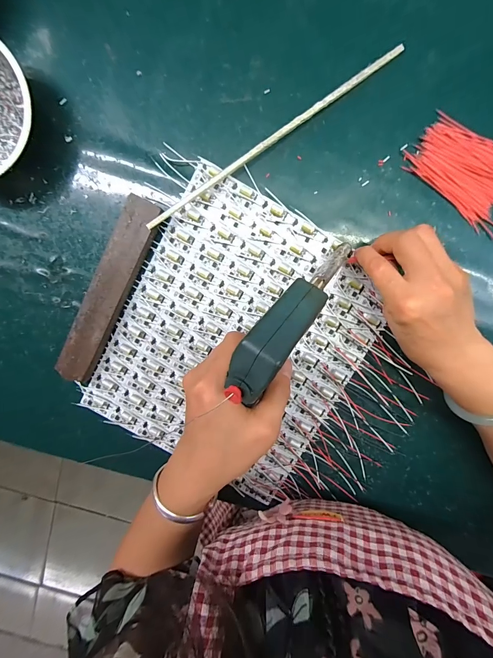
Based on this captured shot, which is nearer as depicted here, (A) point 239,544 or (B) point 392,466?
(A) point 239,544

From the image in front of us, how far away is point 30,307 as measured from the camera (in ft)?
1.083

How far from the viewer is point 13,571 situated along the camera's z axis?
122.9 cm

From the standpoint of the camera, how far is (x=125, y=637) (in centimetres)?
23.6

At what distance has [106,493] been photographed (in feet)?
4.291

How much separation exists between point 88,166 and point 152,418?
0.273 metres

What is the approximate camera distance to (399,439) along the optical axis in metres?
0.332

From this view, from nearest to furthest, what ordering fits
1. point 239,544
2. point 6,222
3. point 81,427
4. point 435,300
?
point 435,300, point 239,544, point 6,222, point 81,427

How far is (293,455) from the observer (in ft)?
1.102

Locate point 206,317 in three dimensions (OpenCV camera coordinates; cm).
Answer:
(-4.2, -1.2, 31.7)

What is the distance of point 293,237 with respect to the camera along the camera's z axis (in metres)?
0.302

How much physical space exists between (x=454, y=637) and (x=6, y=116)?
1.767 ft

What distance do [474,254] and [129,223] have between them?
34.4 cm

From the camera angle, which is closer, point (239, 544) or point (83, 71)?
point (239, 544)

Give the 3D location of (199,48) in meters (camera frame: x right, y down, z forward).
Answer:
(-0.044, -0.261, 0.279)

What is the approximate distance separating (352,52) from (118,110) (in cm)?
22.6

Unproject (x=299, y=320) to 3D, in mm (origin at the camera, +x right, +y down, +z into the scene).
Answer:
(33, -5, 190)

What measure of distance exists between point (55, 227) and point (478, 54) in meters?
0.434

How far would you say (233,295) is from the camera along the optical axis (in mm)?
312

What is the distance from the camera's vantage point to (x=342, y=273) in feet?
1.008

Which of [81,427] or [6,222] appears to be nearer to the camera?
[6,222]

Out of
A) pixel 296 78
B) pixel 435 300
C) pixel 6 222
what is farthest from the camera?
pixel 6 222

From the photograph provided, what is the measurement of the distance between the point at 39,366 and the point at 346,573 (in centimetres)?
35.5
